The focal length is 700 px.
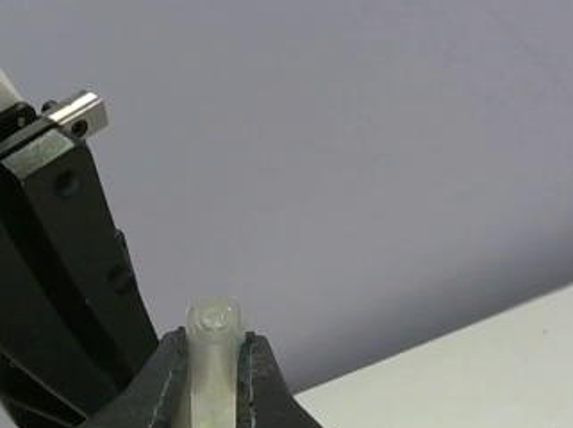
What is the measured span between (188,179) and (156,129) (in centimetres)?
5.4

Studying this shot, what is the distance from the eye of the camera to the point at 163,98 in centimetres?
59.1

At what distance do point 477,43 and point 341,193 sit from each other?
0.168 meters

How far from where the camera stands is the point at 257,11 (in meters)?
0.568

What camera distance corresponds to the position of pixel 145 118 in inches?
23.52

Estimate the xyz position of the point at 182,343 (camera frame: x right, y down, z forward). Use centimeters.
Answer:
(-2.0, 2.5, 13.3)

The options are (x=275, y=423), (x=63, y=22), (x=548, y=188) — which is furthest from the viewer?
(x=548, y=188)

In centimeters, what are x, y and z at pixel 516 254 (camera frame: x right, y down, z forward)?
(21.7, 3.9, 67.7)

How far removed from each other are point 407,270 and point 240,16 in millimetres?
283

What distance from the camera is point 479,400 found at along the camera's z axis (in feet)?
1.890

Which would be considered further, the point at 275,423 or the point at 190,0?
the point at 190,0

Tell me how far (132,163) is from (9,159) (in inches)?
17.49

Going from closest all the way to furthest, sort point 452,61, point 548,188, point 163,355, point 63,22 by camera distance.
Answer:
1. point 163,355
2. point 63,22
3. point 452,61
4. point 548,188

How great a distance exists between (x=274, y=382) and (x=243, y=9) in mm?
492

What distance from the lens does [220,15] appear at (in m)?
0.565

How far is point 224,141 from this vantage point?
0.616 metres

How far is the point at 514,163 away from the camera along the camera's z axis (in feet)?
2.096

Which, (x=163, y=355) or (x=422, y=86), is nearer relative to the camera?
(x=163, y=355)

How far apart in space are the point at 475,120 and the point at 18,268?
1.672 ft

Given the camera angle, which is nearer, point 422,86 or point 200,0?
point 200,0

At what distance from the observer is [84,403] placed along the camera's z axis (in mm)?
187

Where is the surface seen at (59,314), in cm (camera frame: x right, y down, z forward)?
(-6.1, 2.7, 18.5)

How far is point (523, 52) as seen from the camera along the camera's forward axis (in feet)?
1.960
